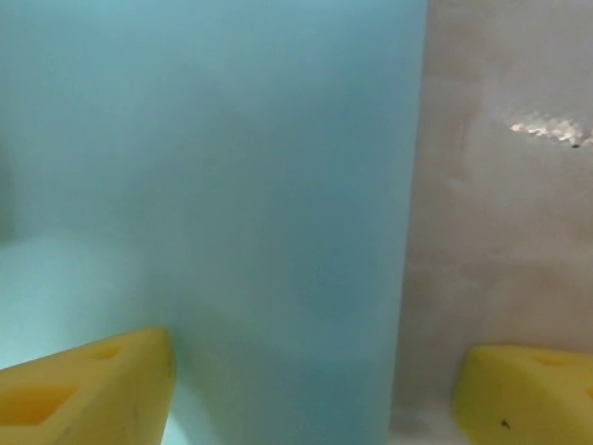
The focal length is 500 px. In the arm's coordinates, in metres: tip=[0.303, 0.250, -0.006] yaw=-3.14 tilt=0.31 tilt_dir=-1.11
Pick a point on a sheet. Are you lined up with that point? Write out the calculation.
Sheet: at (175, 108)
Going straight down, the gripper lands at: (329, 351)
Error right in the picture ≈ -0.023 m
Error up in the picture ≈ 0.046 m
Picture right, in the arm's axes = (cos(yaw), sin(yaw)) = (cos(-3.14), sin(-3.14)) = (-1.000, -0.002)
Picture up, in the arm's axes = (-sin(yaw), cos(yaw)) = (0.002, -1.000)
Move = error right × picture right + error up × picture up = -0.023 × (-1.000, -0.002) + 0.046 × (0.002, -1.000) = (0.023, -0.046) m
Target = tip + move = (0.303, 0.250) + (0.023, -0.046) = (0.326, 0.204) m
Distance to move = √(0.023² + (-0.046)²) = 0.051 m
Lined up (within 0.02 m)? 0.051 ≥ 0.02, so no
